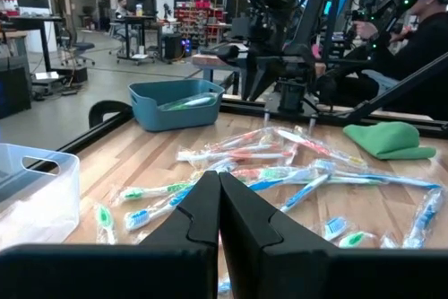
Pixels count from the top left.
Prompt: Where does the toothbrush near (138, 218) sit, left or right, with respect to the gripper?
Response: left

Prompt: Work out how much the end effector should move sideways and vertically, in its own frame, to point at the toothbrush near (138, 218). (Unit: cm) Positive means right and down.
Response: [-7.4, 15.3]

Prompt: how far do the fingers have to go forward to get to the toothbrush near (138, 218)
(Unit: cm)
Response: 20.0

